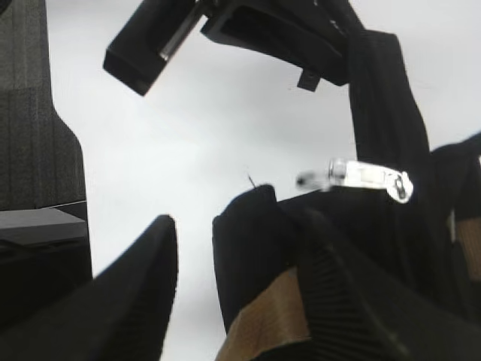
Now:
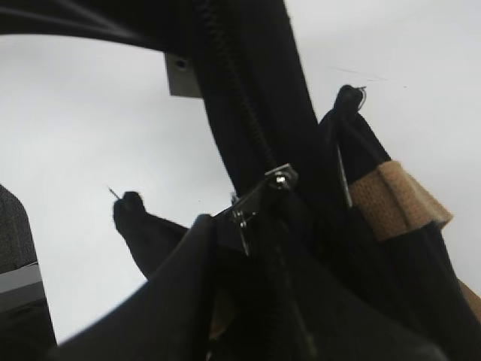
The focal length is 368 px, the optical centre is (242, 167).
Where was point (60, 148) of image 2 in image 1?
[127, 107]
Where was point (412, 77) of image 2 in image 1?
[467, 102]
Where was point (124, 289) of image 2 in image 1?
hidden
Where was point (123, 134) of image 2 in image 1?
[185, 106]
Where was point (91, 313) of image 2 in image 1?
hidden
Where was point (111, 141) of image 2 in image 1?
[173, 109]
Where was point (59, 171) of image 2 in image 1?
[123, 128]
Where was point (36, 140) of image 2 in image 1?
[106, 96]
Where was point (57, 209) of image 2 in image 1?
[116, 161]
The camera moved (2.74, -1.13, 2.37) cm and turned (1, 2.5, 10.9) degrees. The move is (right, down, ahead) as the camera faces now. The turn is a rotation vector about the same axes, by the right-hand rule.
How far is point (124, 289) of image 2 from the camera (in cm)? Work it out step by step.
In image 1: hidden, so can't triangulate
Estimated depth ≈ 30.0 cm
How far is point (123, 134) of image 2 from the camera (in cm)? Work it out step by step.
In image 1: (185, 106)
Lens distortion: small
Without the rotation = (185, 106) rotated by (-1, -2.5, -10.9) degrees = (159, 126)
Disparity in x = 159 - 123 = 36 px
Pixels from centre = 159 - 242 = -83 px
Depth = (focal length · move right - pixels from centre · move ahead) / disparity = (368 · 2.74 - (-83) · 2.37) / 36 = (1008.32 - (-196.71)) / 36 = 1205.03 / 36 = 33.5 cm
